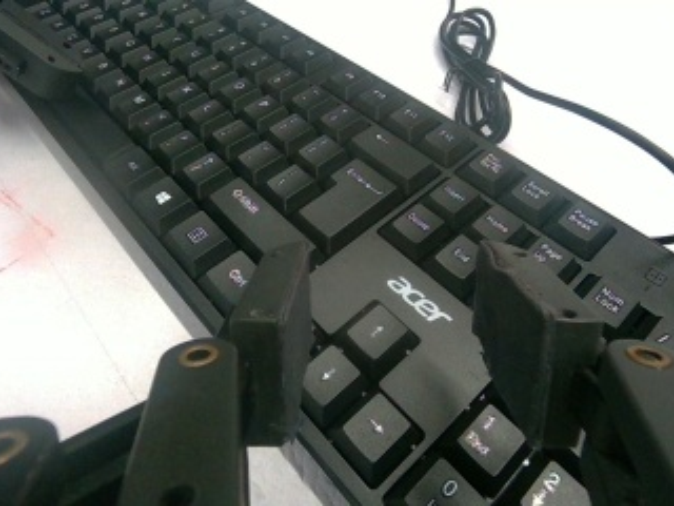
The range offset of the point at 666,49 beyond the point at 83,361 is 10.9 cm.
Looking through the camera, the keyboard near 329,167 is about 17.3 cm away.
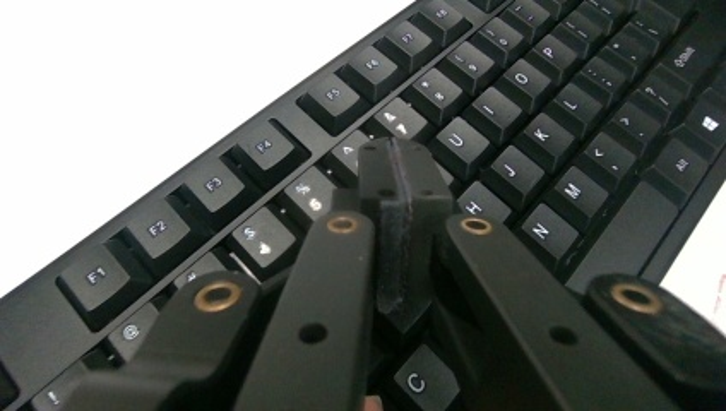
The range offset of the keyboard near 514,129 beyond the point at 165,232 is 2.4 cm.
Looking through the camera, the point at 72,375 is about 8.8 cm away.
